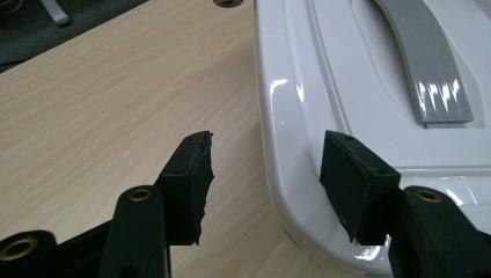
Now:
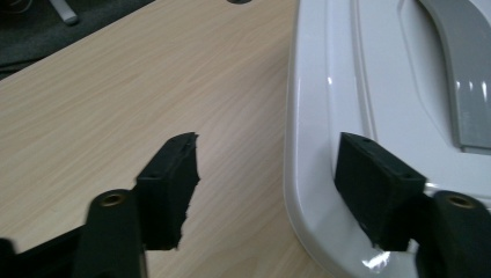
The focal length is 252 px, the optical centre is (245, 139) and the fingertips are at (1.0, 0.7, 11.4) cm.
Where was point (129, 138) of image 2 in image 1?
[113, 141]
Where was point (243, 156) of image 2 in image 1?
[228, 161]
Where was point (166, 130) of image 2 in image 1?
[151, 134]
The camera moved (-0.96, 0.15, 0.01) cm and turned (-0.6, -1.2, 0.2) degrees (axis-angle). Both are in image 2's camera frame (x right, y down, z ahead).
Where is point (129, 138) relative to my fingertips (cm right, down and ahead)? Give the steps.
Match in image 1: (113, 141)
Lens distortion: small
Without the rotation = (113, 141) rotated by (0.6, 1.2, -0.2) degrees = (120, 139)
Parallax in x = 120 - 129 = -9 px, too small to triangulate
Estimated depth ≈ 26.8 cm
Right of the camera ≈ -12.5 cm
Down from the camera ≈ -0.1 cm
From the fingertips = (right, down, depth) - fingertips = (-12.5, -0.1, 26.8) - (1.0, 0.7, 11.4) = (-13.5, -0.8, 15.4) cm
Would the fingertips close on that exact spot? no
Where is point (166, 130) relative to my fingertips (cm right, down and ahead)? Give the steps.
Match in image 1: (151, 134)
Lens distortion: small
Without the rotation = (151, 134) rotated by (0.6, 1.2, -0.2) degrees = (157, 132)
Parallax in x = 157 - 166 = -9 px, too small to triangulate
Estimated depth ≈ 27.3 cm
Right of the camera = (x - centre x) * depth / focal length = (166 - 245) * 27.3 / 252 = -8.6 cm
Down from the camera = (y - centre y) * depth / focal length = (130 - 139) * 27.3 / 252 = -1.0 cm
From the fingertips = (right, down, depth) - fingertips = (-8.6, -1.0, 27.3) - (1.0, 0.7, 11.4) = (-9.6, -1.7, 15.9) cm
Would the fingertips close on that exact spot? no
